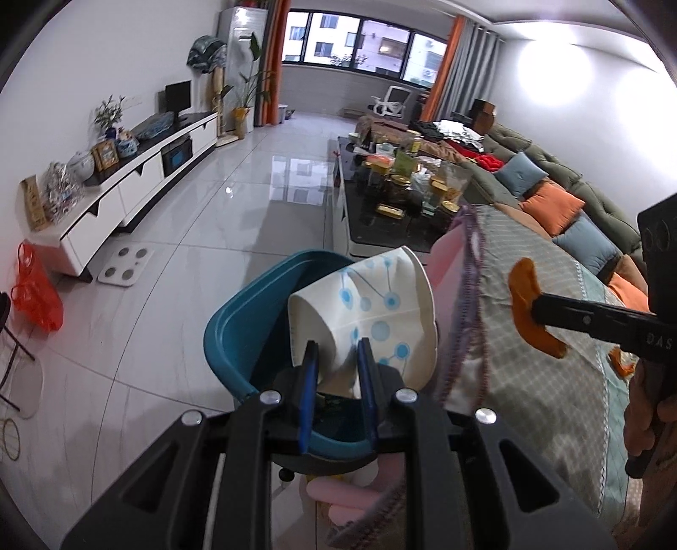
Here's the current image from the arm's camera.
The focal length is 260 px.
Out of the spot at (287, 393) and the open teal bin at pixel (237, 334), which is closer in?
spot at (287, 393)
